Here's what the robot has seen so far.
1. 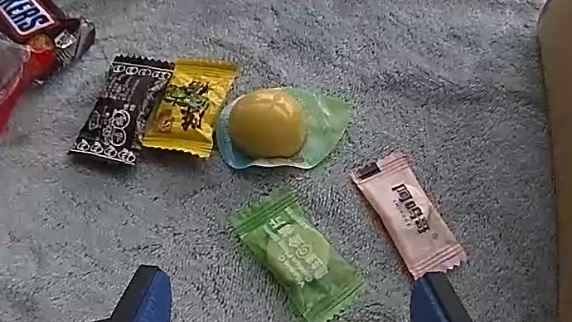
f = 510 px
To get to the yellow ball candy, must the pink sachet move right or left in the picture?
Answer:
left
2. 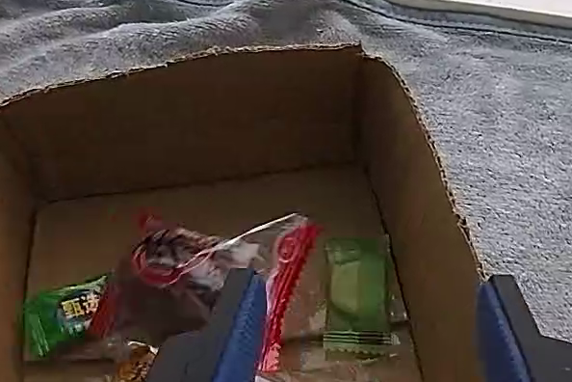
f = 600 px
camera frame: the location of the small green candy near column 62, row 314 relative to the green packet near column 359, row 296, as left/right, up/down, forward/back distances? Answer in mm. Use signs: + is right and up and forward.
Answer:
(-110, -9, -15)
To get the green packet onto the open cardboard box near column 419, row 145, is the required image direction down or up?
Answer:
up
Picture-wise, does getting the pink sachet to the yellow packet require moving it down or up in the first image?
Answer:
up
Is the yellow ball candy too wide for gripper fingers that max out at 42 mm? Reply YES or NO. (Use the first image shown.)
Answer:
NO.
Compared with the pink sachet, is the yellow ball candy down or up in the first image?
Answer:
up
